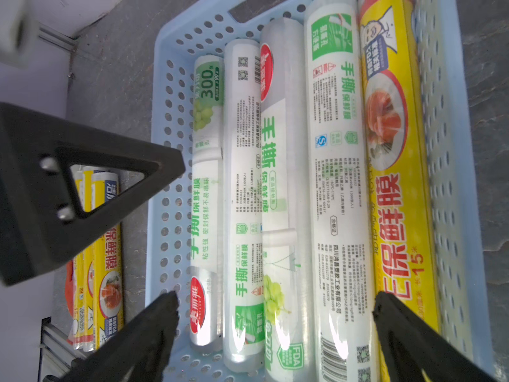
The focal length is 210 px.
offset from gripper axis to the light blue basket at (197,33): 3.3 inches left and 4.8 inches up.
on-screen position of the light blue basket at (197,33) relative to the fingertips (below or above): Above.
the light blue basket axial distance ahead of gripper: 8.2 inches.
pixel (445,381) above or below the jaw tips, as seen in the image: Below.
